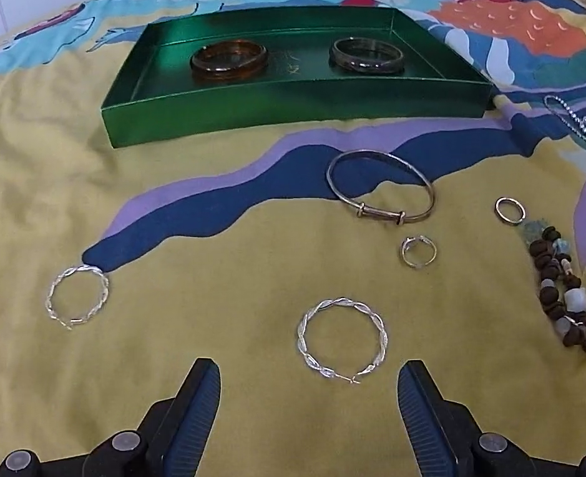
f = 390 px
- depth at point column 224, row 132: 26 cm
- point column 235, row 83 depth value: 32 cm
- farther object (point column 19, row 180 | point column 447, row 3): point column 447, row 3
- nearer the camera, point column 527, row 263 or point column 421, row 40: point column 527, row 263
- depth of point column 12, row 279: 19 cm
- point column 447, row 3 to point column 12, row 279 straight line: 69 cm
